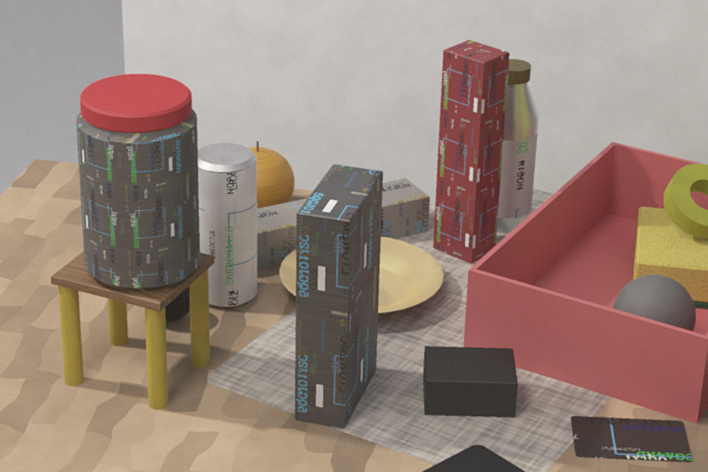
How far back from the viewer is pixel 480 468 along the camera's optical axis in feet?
3.87

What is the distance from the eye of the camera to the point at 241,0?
186.5cm

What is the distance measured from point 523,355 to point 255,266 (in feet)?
0.80

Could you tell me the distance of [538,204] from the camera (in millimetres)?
1591

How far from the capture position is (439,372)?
4.115 ft

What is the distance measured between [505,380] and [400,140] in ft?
2.27

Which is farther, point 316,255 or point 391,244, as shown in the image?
point 391,244

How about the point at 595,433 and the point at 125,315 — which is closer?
the point at 595,433

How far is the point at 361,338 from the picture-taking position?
1.25 m

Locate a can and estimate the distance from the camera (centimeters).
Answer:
[228,222], 135.6 centimeters

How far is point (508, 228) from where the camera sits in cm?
153.4

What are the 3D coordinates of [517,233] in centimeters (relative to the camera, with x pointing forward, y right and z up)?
(137.3, 13.6, 0.2)

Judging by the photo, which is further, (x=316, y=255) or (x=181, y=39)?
(x=181, y=39)

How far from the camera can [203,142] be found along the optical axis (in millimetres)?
1957

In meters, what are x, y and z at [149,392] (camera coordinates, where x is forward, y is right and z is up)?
(1.254, -0.156, -0.119)

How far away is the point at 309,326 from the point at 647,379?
0.27m

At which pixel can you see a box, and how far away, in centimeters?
(337, 294), 118.8 centimeters

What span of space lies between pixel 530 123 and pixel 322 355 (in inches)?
15.01

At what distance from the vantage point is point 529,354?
1.31 meters
